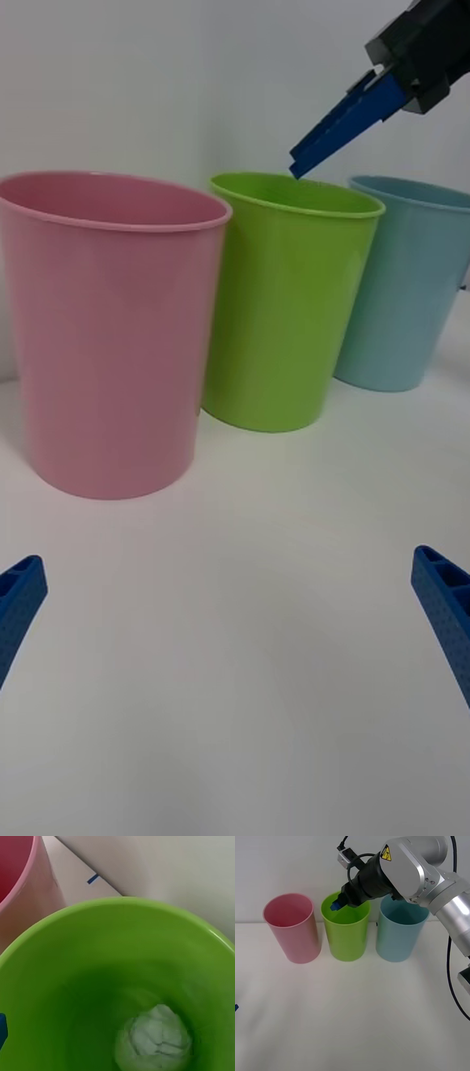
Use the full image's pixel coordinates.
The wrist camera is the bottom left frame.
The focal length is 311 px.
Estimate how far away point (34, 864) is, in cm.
21.0
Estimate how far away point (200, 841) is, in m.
0.26
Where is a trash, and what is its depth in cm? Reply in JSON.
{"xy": [154, 1044], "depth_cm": 27.0}
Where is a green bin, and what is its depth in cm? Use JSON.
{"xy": [53, 945], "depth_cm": 20.9}
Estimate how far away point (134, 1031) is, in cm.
28.2
